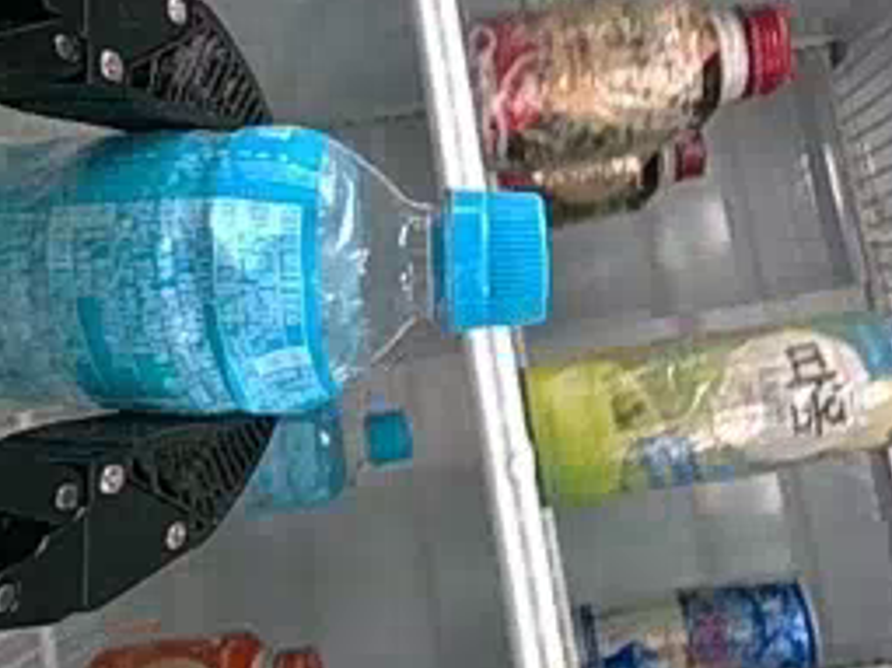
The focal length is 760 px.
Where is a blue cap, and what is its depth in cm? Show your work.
Pixel: (498, 264)
Edges: (496, 194), (496, 323)
Apparent size = 323 - 194 = 129 px
Physical size ≈ 3.0 cm
Distance = focal length × physical size / apparent size = 760 × 3.0 / 129 = 17.7 cm
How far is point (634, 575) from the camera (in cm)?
58.9
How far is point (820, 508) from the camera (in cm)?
59.2
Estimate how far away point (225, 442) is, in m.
0.162
